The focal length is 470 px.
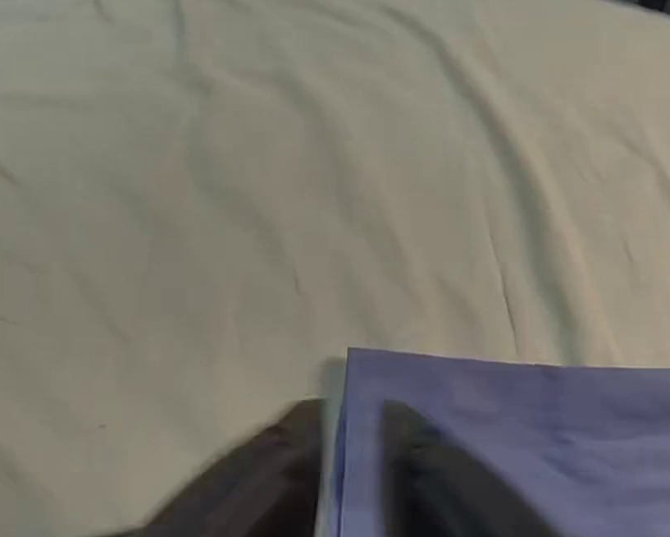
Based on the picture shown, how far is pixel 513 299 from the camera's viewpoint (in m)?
0.256

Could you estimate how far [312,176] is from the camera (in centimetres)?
30.2

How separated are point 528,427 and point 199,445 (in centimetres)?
15.4

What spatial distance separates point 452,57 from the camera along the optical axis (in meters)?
0.413

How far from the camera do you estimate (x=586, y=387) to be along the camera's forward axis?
21.4 centimetres

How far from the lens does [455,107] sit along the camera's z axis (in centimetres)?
36.1

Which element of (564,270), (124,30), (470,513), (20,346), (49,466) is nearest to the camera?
(470,513)

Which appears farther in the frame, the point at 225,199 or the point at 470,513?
the point at 225,199

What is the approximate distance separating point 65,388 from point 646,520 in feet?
0.955

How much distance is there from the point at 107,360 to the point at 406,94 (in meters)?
0.301

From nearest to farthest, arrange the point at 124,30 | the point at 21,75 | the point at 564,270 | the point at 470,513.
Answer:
the point at 470,513
the point at 564,270
the point at 21,75
the point at 124,30

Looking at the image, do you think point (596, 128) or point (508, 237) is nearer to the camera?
point (508, 237)

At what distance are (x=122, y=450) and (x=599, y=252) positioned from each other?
304 millimetres

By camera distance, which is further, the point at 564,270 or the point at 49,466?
the point at 564,270

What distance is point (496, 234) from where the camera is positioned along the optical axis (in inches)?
11.16

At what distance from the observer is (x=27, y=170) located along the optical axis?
0.290 meters

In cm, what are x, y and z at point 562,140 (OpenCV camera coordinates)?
(19.0, -10.4, 34.8)

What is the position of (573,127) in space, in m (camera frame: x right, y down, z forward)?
(0.211, -0.121, 0.361)

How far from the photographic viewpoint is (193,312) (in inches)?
9.40

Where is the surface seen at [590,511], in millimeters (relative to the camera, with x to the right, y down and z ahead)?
(115, 117, 177)

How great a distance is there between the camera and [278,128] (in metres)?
0.330

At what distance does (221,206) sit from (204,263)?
0.044 metres

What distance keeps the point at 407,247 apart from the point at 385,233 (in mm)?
16
